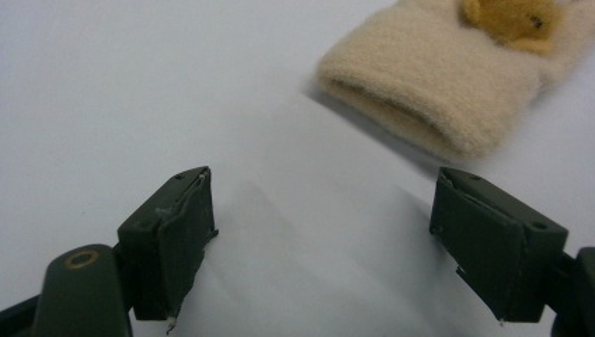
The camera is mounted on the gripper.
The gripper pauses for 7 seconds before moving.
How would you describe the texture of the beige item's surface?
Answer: The beige item has a soft, fuzzy fabric texture.
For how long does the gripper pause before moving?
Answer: The gripper pauses for 7 seconds.
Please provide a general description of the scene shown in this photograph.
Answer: The photograph shows a plain, pale surface with a beige fabric item, open at one end, lying towards the upper right. A yellowish-brown decoration resembling a small animal is visible on the fabric. Two dark gripper jaws extend into view from the lower left and lower right.
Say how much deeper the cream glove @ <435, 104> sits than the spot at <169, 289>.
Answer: 1.5 inches
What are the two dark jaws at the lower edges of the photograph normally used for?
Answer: They are normally used for grasping and holding objects.
